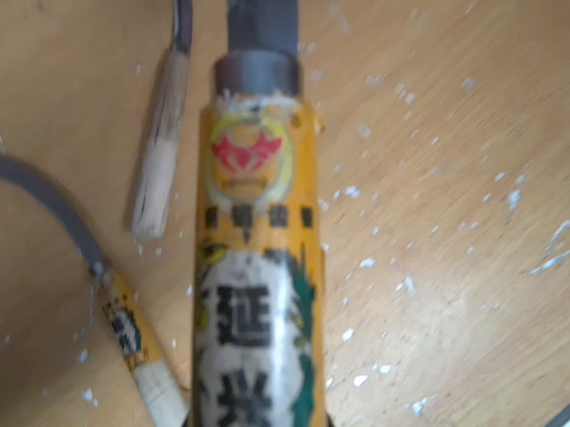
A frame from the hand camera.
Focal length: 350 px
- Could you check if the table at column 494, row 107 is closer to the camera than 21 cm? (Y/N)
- N
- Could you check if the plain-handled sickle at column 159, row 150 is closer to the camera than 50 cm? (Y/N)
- Y
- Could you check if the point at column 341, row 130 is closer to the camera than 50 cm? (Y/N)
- Y
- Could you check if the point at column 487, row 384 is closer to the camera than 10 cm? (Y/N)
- N
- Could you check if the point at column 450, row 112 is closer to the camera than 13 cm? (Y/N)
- N
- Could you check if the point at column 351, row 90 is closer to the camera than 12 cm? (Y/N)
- N
